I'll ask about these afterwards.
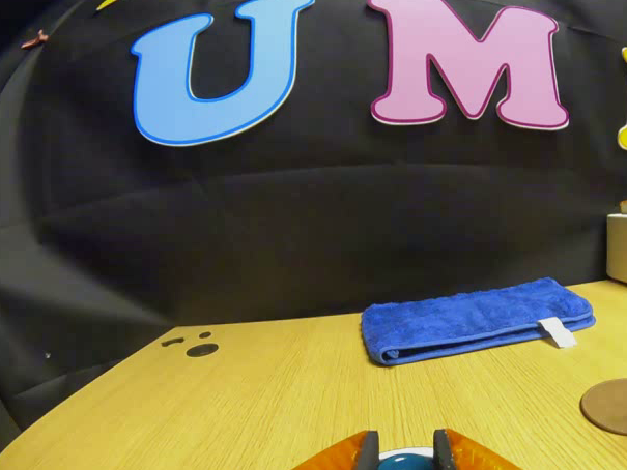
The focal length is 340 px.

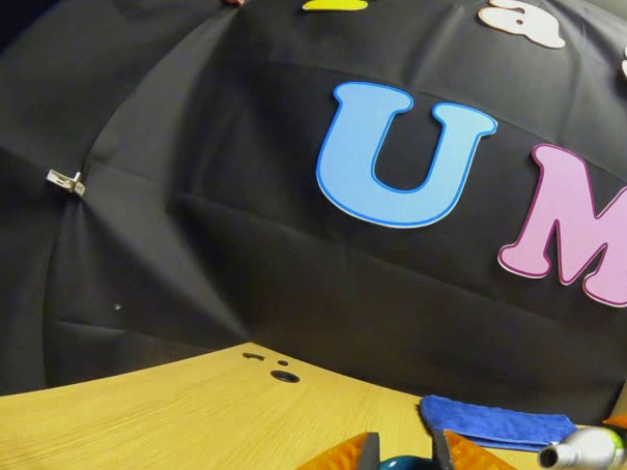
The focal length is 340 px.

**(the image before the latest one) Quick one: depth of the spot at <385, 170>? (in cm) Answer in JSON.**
{"answer_cm": 52.5}

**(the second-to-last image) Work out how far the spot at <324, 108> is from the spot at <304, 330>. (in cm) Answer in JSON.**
{"answer_cm": 40.5}

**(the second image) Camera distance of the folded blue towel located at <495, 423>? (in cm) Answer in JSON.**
{"answer_cm": 42.3}

